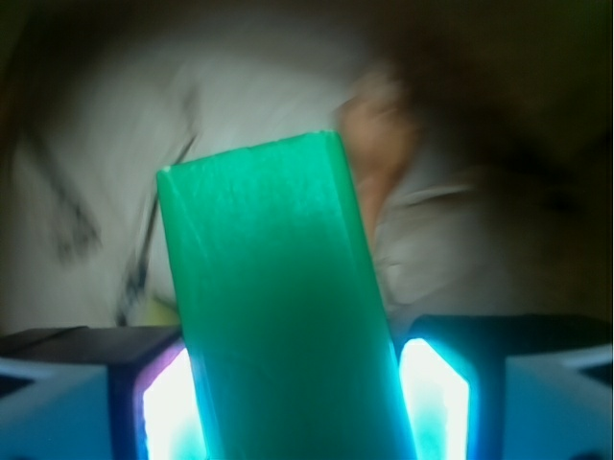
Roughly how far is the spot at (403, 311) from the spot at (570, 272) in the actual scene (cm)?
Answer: 8.7
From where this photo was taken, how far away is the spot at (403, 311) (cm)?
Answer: 14.6
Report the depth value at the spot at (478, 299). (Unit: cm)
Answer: 14.5
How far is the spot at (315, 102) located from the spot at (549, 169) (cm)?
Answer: 11.9
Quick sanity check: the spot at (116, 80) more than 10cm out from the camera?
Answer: yes
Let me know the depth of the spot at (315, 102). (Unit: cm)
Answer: 14.9
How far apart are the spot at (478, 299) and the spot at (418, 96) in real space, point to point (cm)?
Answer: 10.0
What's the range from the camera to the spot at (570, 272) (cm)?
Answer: 14.4
